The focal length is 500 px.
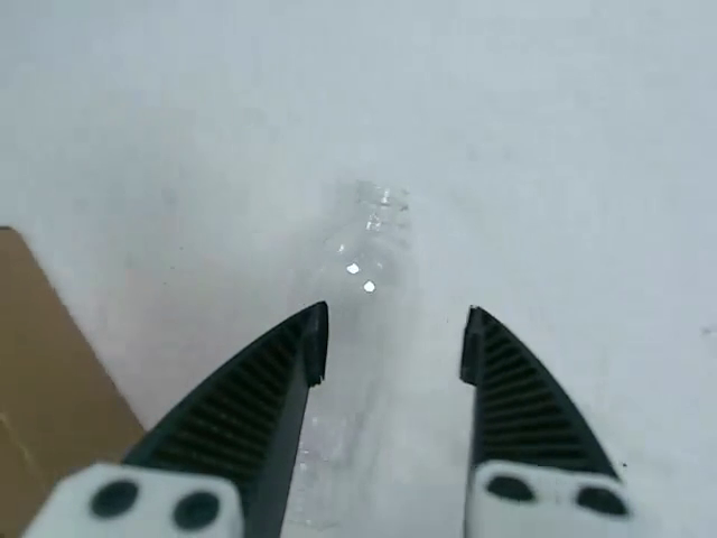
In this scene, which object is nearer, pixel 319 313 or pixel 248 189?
pixel 319 313

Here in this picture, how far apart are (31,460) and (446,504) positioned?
0.152 metres

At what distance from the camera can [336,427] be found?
0.663 feet

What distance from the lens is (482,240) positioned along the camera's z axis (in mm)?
186

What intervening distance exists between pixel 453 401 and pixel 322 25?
15.3cm

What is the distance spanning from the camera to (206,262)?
8.34 inches

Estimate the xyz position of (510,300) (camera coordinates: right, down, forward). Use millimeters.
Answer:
(52, 12, 185)

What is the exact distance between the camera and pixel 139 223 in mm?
218

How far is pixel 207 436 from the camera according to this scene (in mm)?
90

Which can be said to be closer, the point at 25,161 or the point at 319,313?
the point at 319,313

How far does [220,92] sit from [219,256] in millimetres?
67

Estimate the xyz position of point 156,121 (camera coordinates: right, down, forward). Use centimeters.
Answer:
(-8.9, -6.2, 21.4)

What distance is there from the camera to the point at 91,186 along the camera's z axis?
0.222m

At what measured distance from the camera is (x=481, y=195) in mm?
185

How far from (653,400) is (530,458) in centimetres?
11.7

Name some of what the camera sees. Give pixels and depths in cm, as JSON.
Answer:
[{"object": "bottle", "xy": [365, 262], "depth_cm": 19.6}, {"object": "box", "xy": [40, 381], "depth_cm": 19.9}]

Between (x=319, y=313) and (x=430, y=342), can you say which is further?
(x=430, y=342)

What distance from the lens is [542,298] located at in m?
0.182
